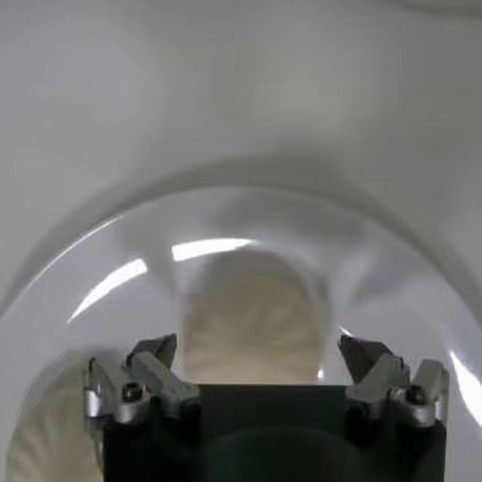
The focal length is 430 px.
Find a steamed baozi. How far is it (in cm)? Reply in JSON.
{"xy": [249, 318], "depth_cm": 25.7}
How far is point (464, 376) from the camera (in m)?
0.252
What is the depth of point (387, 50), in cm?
26.9
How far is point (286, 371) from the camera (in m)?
0.258
